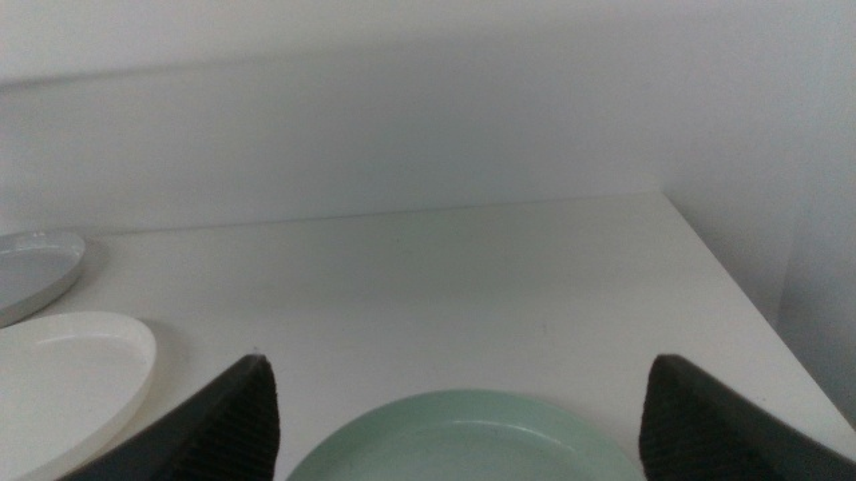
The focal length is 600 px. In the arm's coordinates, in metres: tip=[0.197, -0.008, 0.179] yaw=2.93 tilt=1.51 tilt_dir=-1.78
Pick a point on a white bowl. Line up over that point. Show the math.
White bowl: at (60, 381)
Spot straight below the gripper: below the image
Gap right in the image ~ -0.287 m
Gap up in the image ~ 0.259 m
Image right, in the arm's axes = (cos(yaw), sin(yaw)) = (cos(2.93), sin(2.93)) = (-0.978, 0.210)
Image up, in the arm's axes = (-sin(yaw), cos(yaw)) = (-0.210, -0.978)
Move = gap right * image right + gap up * image up = -0.287 * (-0.978, 0.210) + 0.259 * (-0.210, -0.978) = (0.226, -0.314) m
Target = tip + move = (0.197, -0.008) + (0.226, -0.314) = (0.423, -0.322) m
Length of the move = sqrt(0.226**2 + (-0.314)**2) = 0.387 m
Lined up to begin with (within 0.02 m)? 0.387 >= 0.02, so no
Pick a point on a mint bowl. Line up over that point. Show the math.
Mint bowl: at (462, 441)
Spot straight below the gripper: below the image
Gap right in the image ~ -0.003 m
Gap up in the image ~ 0.175 m
Image right, in the arm's axes = (cos(yaw), sin(yaw)) = (cos(2.93), sin(2.93)) = (-0.978, 0.210)
Image up, in the arm's axes = (-sin(yaw), cos(yaw)) = (-0.210, -0.978)
Move = gap right * image right + gap up * image up = -0.003 * (-0.978, 0.210) + 0.175 * (-0.210, -0.978) = (-0.034, -0.172) m
Target = tip + move = (0.197, -0.008) + (-0.034, -0.172) = (0.163, -0.180) m
Length of the move = sqrt((-0.034)**2 + (-0.172)**2) = 0.175 m
Lined up to begin with (within 0.02 m)? 0.175 >= 0.02, so no
